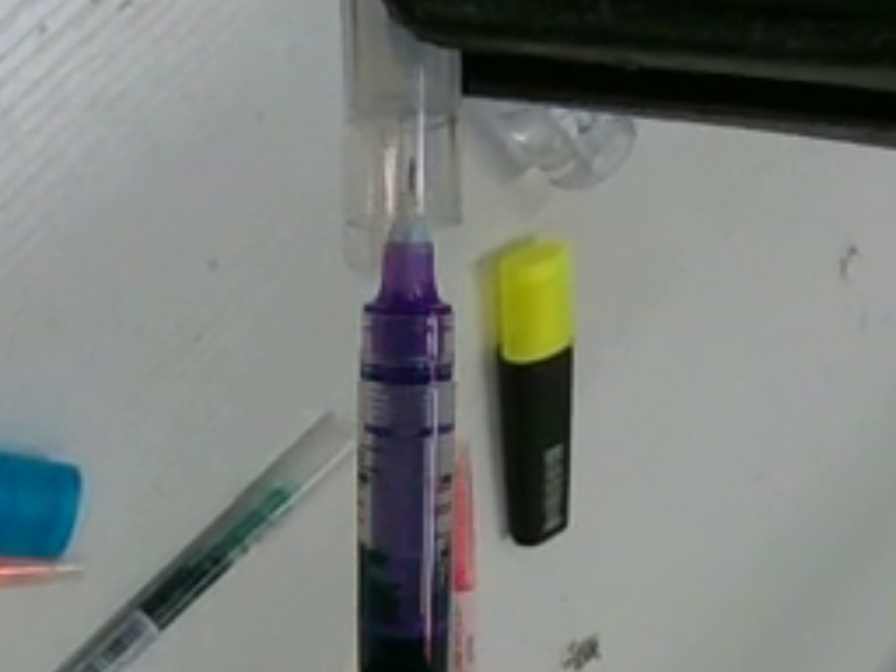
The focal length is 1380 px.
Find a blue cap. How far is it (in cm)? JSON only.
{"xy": [15, 509], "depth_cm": 32.8}
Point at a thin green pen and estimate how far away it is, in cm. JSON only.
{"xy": [264, 502], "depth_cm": 39.8}
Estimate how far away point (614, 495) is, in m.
0.515
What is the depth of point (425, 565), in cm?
14.0
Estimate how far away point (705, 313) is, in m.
0.514
